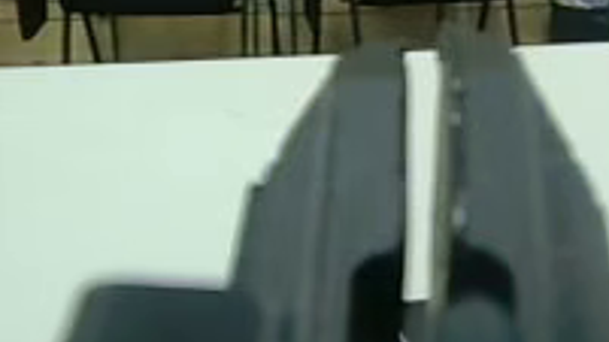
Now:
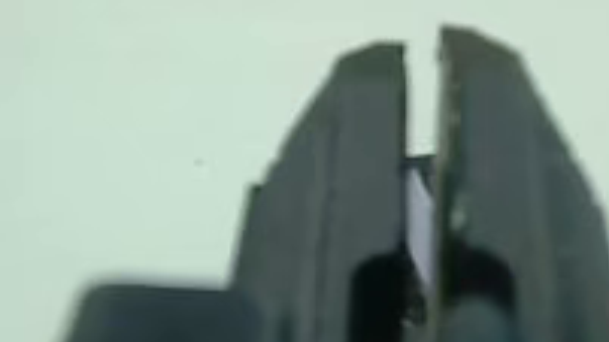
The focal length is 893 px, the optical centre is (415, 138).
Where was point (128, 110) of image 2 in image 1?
[93, 238]
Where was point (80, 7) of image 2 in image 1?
[55, 122]
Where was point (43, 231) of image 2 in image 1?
out of view
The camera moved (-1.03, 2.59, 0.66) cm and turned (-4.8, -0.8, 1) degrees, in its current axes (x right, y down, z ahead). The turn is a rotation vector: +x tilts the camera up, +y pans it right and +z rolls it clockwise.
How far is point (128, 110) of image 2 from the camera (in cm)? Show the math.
In image 1: (93, 238)
Lens distortion: small
With the camera's turn undone = (93, 238) rotated by (4.8, 0.8, -1) degrees = (110, 168)
Shift in y = 168 - 110 = 58 px
Pixels from centre = 168 - 138 = 30 px
Depth = (focal length * move down - pixels from centre * move ahead) / shift = (893 * 2.59 - 30 * 0.66) / 58 = (2312.87 - 19.8) / 58 = 2293.07 / 58 = 39.5 cm
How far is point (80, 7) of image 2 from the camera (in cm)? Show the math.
In image 1: (55, 122)
Lens distortion: small
With the camera's turn undone = (55, 122) rotated by (4.8, 0.8, -1) degrees = (67, 53)
Shift in y = 53 - 7 = 46 px
Pixels from centre = 53 - 138 = -85 px
Depth = (focal length * move down - pixels from centre * move ahead) / shift = (893 * 2.59 - (-85) * 0.66) / 46 = (2312.87 - (-56.1)) / 46 = 2368.97 / 46 = 51.5 cm
